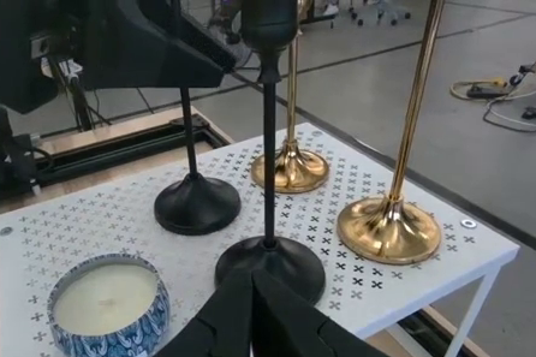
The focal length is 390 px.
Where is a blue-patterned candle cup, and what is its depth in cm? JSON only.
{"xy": [99, 301], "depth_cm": 20.0}
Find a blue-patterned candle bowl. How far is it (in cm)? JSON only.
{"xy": [114, 347], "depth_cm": 18.2}
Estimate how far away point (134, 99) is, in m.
3.143
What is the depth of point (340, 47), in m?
3.667
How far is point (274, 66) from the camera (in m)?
0.169
